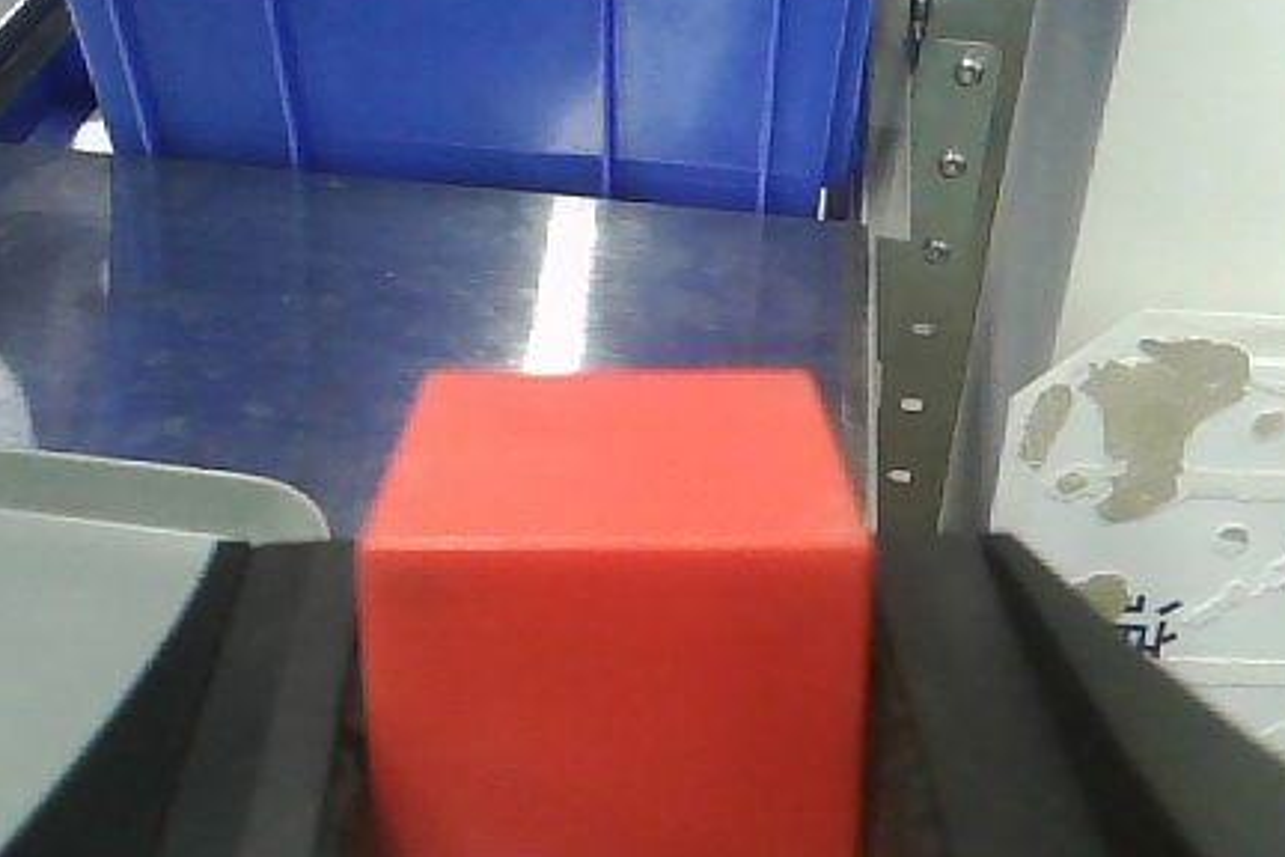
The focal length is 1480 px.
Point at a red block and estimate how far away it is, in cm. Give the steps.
Pixel: (614, 617)
Edges: (364, 673), (867, 673)
Size in pixels = 867 − 364 = 503 px
Actual size ≈ 3.3 cm
Distance from the camera = focal length × actual size ÷ size in pixels = 1480 × 3.3 ÷ 503 = 9.7 cm
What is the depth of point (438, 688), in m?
0.096
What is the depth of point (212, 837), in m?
0.083
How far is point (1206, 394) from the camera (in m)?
0.833
